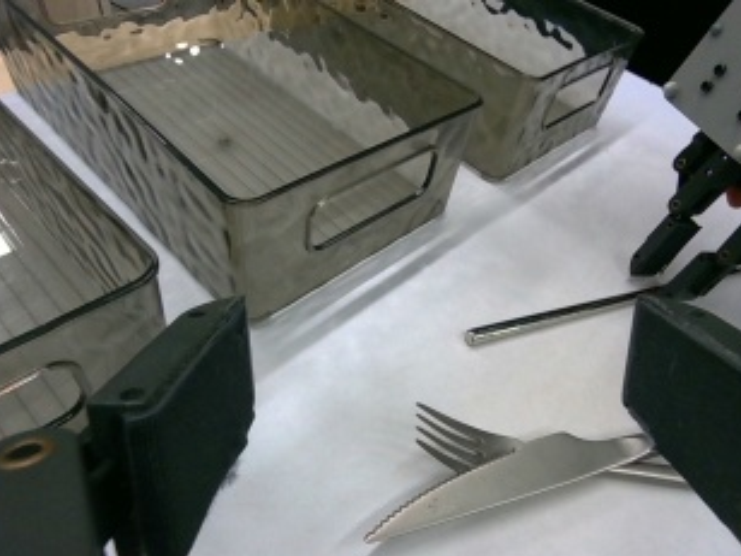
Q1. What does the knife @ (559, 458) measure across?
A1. 1.6 cm

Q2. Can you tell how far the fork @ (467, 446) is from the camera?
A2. 21.7 cm

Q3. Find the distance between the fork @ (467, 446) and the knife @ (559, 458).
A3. 3.8 cm

